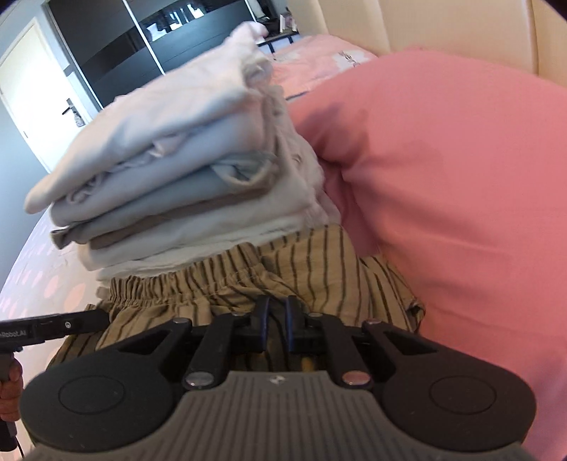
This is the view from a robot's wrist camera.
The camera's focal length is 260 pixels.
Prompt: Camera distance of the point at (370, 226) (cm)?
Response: 22.8 centimeters.

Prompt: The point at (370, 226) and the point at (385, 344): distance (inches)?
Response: 6.8 inches.

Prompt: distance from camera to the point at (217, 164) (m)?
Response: 0.176 meters.

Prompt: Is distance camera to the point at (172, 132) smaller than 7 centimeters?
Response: Nope.

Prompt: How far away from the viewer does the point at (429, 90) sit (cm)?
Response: 21.0 centimeters.

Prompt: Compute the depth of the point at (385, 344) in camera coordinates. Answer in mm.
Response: 69 millimeters.

